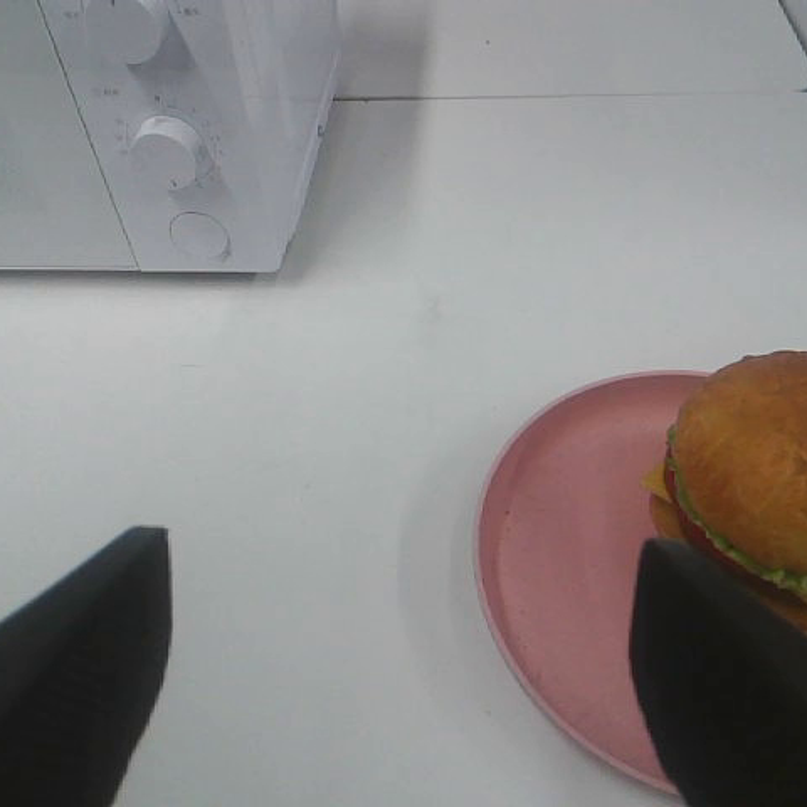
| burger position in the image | <806, 486> |
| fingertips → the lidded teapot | Can't see any lidded teapot. |
